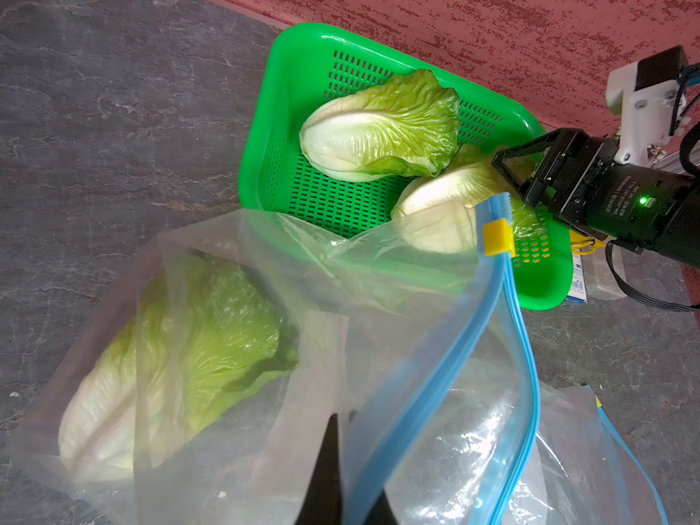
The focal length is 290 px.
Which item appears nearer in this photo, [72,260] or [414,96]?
[72,260]

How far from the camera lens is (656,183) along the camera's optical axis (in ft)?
0.753

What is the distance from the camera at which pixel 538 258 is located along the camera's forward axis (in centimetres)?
36.9

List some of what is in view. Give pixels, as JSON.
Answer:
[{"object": "clear blue-zippered plastic bag", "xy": [452, 318]}]

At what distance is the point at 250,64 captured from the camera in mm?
404

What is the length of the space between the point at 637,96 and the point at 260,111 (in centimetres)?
32.9

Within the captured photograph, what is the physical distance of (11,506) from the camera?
0.222 m

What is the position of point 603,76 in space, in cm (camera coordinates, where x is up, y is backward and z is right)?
(29.7, -50.8, 43.3)

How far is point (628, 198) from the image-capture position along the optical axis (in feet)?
0.784

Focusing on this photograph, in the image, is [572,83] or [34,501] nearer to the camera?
[34,501]

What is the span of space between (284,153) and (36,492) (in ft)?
1.197

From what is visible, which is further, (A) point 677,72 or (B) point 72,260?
(B) point 72,260

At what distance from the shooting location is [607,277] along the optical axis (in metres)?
0.458

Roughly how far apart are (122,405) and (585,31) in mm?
709

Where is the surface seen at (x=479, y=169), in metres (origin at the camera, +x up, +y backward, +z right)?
(0.102, -0.350, 0.152)

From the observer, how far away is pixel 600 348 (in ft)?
1.507

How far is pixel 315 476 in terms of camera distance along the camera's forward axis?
2.73 inches

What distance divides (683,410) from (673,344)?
0.100m
